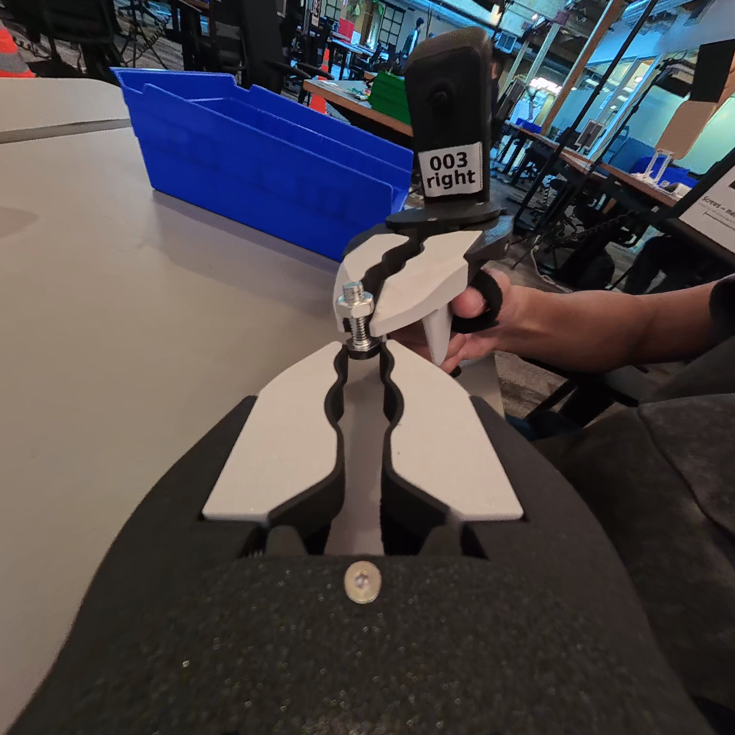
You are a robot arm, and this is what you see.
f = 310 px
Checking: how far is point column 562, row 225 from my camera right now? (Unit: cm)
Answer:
Around 307.8 cm.
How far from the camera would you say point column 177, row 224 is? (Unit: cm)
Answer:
Around 32.7 cm.
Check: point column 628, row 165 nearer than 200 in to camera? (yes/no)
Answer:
Yes.
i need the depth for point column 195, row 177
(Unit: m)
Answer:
Around 0.336 m.
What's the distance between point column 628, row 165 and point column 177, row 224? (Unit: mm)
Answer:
Around 3421 mm.
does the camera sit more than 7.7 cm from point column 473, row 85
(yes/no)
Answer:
Yes.
